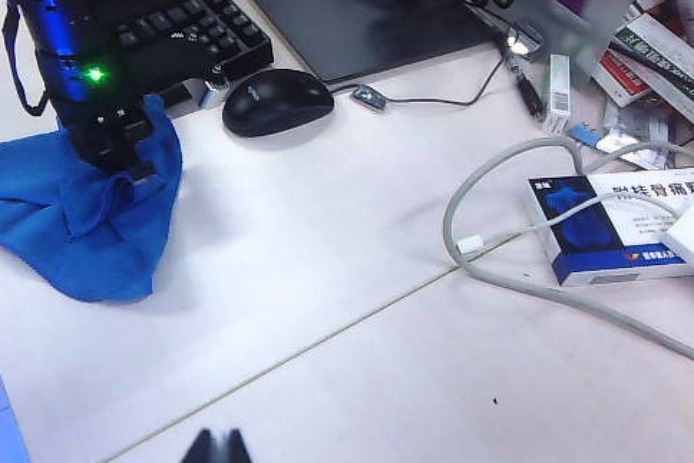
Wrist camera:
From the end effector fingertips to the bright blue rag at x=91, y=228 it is 44 centimetres.
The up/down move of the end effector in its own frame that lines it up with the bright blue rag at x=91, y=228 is 22 centimetres down.
